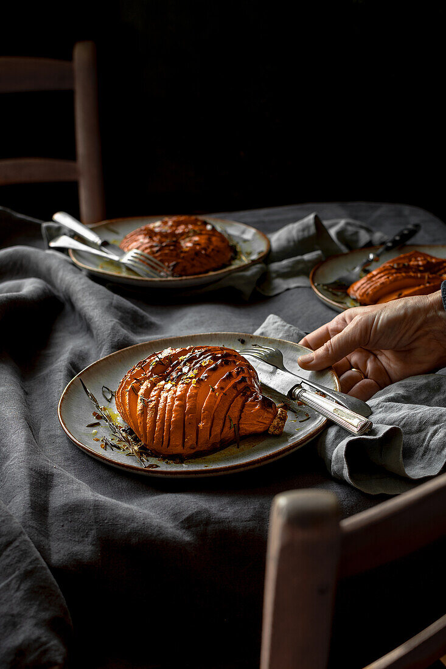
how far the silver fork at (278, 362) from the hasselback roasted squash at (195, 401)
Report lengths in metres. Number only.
0.161
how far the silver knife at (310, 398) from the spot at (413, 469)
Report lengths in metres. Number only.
0.120
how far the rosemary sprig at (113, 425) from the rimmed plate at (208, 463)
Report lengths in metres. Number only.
0.117
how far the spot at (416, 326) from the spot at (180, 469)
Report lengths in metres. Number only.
0.357
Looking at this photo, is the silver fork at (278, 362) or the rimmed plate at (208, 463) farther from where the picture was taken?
silver fork
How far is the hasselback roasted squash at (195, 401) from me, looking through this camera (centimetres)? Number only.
83.6
